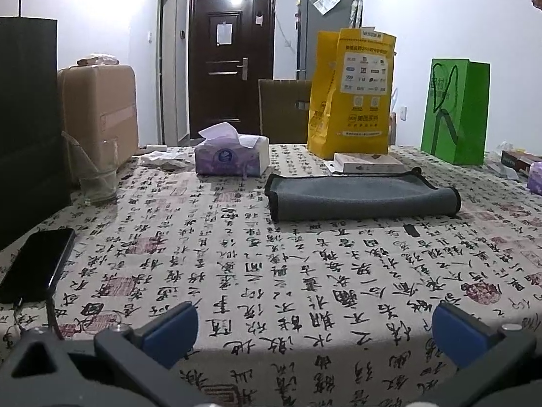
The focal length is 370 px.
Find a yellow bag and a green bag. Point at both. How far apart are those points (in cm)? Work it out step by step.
Yellow bag: at (350, 94), depth ≈ 78.1 cm
Green bag: at (456, 111), depth ≈ 84.0 cm
Offset in the image plane ≈ 27.1 cm
Depth offset = 84.0 − 78.1 = 5.9 cm
Straight-line distance = √(offset in the image plane² + depth offset²) = √(27.1² + 5.9²) = 27.7 cm
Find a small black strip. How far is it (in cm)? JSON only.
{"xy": [411, 230], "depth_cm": 48.8}
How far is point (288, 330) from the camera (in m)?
0.293
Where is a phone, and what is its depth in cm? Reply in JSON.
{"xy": [37, 264], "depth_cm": 33.1}
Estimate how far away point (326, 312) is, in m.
0.319
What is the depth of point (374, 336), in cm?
28.7
